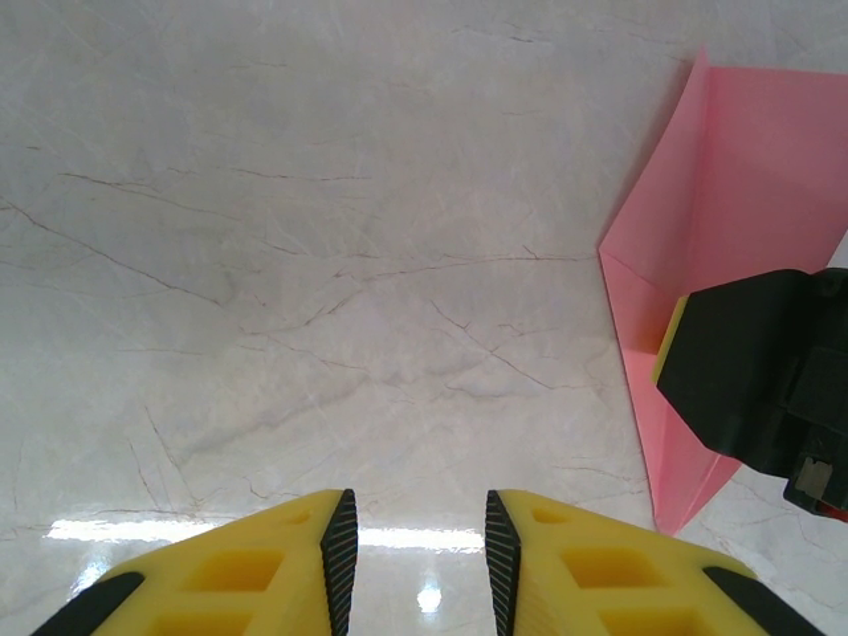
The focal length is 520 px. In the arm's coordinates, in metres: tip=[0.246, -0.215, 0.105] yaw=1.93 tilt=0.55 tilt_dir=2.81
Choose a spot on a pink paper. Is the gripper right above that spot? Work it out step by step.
Pink paper: pixel (740, 192)
Where the gripper would land: (321, 415)
Error right in the image ≈ 0.169 m
Error up in the image ≈ 0.082 m
Image right, in the arm's axes = (cos(yaw), sin(yaw)) = (cos(1.93), sin(1.93)) = (-0.352, 0.936)
Image up, in the arm's axes = (-sin(yaw), cos(yaw)) = (-0.936, -0.352)
Move = error right × image right + error up × image up = 0.169 × (-0.352, 0.936) + 0.082 × (-0.936, -0.352) = (-0.136, 0.129) m
New position = tip + move = (0.246, -0.215) + (-0.136, 0.129) = (0.110, -0.086) m
Length of the move = √((-0.136)² + 0.129²) = 0.187 m
Lined up (within 0.02 m)? 0.187 ≥ 0.02, so no
